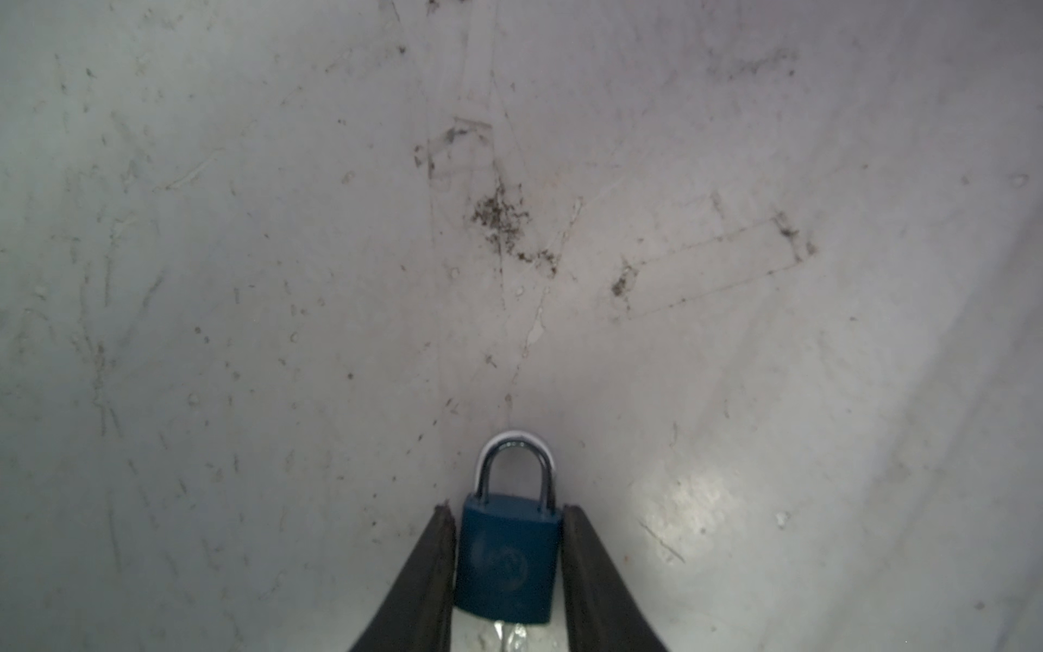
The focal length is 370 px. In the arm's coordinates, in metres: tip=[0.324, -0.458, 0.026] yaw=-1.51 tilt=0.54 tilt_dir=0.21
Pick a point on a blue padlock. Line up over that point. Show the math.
Blue padlock: at (508, 558)
Spot straight below the gripper: (509, 533)
Error right in the picture ≈ 0.001 m
Error up in the picture ≈ -0.002 m
Picture right, in the arm's axes = (cos(yaw), sin(yaw)) = (cos(-1.51), sin(-1.51)) = (0.061, -0.998)
Picture up, in the arm's axes = (-sin(yaw), cos(yaw)) = (0.998, 0.061)
Move = error right × picture right + error up × picture up = 0.001 × (0.061, -0.998) + (-0.002) × (0.998, 0.061) = (-0.002, -0.001) m
Target = tip + move = (0.324, -0.458) + (-0.002, -0.001) = (0.322, -0.459) m
Distance to move = √((-0.002)² + (-0.001)²) = 0.002 m
Lined up before the move (within 0.02 m)? 0.002 < 0.02, so yes
